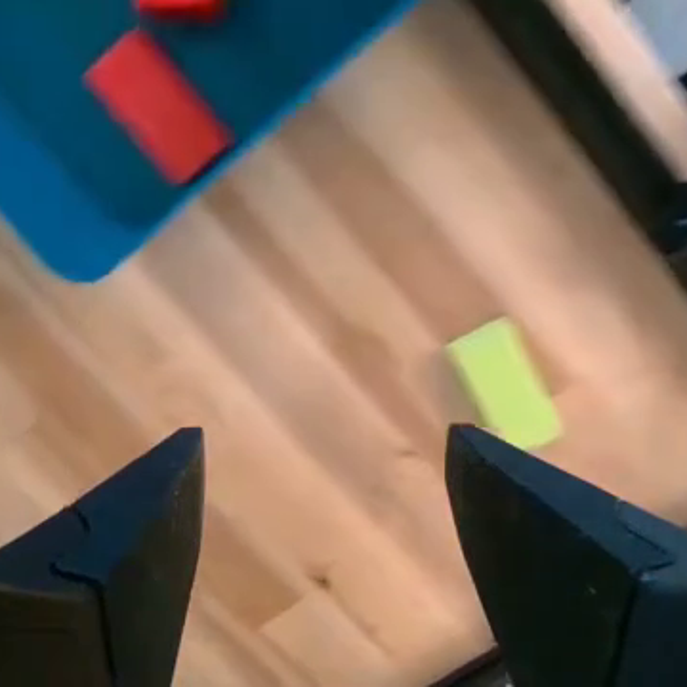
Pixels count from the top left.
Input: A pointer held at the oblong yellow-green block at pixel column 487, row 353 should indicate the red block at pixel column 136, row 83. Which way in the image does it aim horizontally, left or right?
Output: Left
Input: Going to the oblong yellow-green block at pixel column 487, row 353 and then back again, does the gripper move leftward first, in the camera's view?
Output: No
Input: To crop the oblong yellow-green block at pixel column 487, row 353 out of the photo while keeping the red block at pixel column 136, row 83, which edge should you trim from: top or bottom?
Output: Bottom
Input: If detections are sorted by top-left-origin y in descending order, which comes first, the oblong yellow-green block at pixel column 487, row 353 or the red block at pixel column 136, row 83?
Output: The oblong yellow-green block
